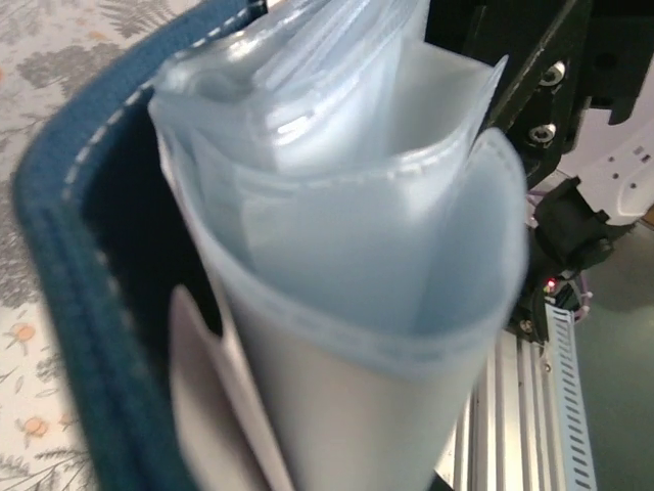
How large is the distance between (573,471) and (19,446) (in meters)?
0.477

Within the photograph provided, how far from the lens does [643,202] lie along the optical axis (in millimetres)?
429

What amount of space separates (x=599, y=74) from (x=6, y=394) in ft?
1.200

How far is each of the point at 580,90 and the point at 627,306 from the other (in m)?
0.641

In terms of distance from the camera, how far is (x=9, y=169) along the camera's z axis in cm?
38.2

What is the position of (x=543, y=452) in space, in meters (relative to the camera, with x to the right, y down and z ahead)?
(0.214, 0.205, 0.435)

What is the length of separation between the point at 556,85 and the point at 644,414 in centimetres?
57.2

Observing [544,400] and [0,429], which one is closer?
[0,429]

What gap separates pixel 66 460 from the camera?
11.14 inches

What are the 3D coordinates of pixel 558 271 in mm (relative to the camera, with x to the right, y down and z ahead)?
(274, 31, 522)

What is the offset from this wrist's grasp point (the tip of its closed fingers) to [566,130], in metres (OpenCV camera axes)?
(0.068, -0.067, 0.032)

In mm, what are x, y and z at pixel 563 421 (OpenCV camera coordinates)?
(251, 187, 467)

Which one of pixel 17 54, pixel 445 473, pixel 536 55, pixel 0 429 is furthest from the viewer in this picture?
pixel 17 54

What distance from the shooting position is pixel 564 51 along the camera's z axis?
10.5 cm

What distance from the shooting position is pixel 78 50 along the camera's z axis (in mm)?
497

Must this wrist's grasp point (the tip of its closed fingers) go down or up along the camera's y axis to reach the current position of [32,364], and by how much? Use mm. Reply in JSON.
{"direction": "down", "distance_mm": 49}

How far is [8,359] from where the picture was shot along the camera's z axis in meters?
0.301

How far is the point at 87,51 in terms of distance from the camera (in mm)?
502

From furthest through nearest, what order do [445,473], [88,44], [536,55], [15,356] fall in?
[88,44] > [445,473] > [15,356] > [536,55]

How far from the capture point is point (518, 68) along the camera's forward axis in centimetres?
10.2

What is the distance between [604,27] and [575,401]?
48.5cm

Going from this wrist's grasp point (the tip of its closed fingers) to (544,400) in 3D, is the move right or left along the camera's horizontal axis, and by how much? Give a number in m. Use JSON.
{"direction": "right", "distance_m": 0.232}

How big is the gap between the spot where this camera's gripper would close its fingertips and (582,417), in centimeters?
50.2

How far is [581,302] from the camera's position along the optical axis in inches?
23.17

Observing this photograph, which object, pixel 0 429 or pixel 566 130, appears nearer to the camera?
pixel 566 130

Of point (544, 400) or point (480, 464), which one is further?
point (544, 400)

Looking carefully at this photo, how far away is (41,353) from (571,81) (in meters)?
0.353
